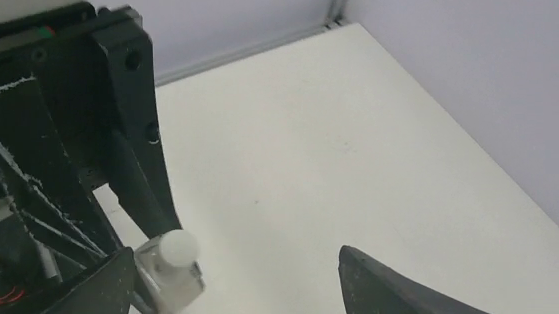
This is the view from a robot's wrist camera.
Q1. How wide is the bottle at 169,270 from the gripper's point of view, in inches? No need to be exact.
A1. 1 inch.

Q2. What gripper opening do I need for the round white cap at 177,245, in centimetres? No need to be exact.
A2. 2 centimetres.

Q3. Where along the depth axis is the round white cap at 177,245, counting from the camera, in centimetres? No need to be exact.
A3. 18 centimetres.

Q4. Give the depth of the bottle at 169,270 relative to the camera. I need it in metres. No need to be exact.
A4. 0.18 metres.

